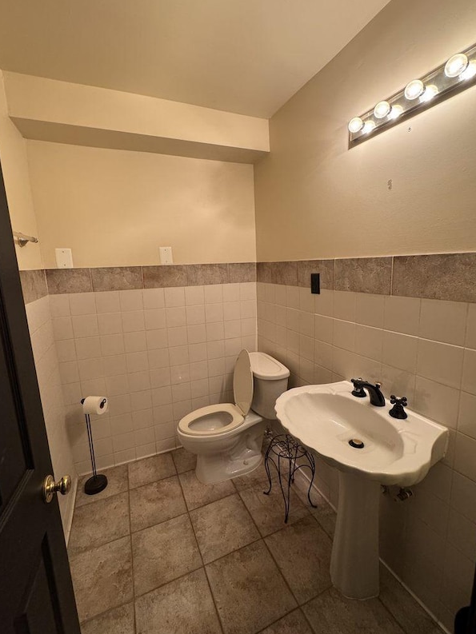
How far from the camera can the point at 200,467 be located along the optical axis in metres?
1.80

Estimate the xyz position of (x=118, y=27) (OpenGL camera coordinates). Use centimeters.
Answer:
(-50, 120, -106)

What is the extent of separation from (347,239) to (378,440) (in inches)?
35.5

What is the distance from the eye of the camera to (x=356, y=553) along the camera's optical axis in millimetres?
1154

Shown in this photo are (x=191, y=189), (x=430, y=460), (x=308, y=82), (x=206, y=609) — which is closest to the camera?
(x=430, y=460)

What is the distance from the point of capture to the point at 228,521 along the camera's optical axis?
1525 mm

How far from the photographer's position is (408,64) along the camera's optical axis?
0.96m

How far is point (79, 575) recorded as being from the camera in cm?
129

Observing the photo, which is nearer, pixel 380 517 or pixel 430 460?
pixel 430 460

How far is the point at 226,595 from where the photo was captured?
1.20m

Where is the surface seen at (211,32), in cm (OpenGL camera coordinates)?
(-11, 123, -110)

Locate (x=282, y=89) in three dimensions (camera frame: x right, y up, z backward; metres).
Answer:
(0.25, 1.31, -1.49)

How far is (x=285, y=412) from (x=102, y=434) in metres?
1.43

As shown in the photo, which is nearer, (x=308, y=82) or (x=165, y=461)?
(x=308, y=82)

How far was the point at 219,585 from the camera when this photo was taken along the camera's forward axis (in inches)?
48.6

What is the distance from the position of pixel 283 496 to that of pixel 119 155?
2.36 m

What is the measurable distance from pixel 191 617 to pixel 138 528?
0.53m

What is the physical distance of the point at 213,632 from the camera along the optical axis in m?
1.08

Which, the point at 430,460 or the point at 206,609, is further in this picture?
the point at 206,609

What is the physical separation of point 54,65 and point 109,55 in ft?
0.95

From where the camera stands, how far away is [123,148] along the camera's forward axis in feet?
5.47

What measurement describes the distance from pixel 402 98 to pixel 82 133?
5.21ft

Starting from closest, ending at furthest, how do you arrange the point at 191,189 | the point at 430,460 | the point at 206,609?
the point at 430,460 < the point at 206,609 < the point at 191,189
